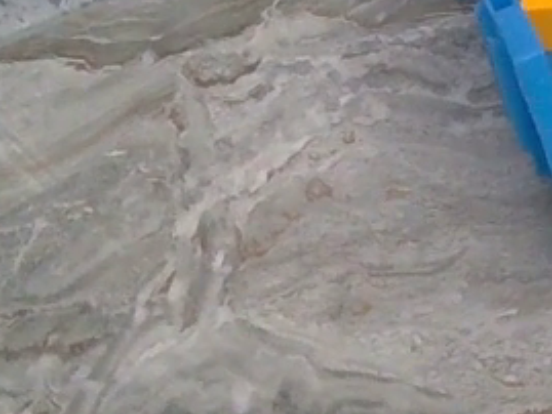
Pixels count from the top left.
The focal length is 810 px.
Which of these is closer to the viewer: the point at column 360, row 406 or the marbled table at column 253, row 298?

point at column 360, row 406

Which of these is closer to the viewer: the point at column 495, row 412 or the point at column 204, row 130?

point at column 495, row 412

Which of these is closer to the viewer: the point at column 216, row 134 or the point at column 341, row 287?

point at column 341, row 287

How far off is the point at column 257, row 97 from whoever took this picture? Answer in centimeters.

47.1

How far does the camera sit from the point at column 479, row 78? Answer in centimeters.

41.3

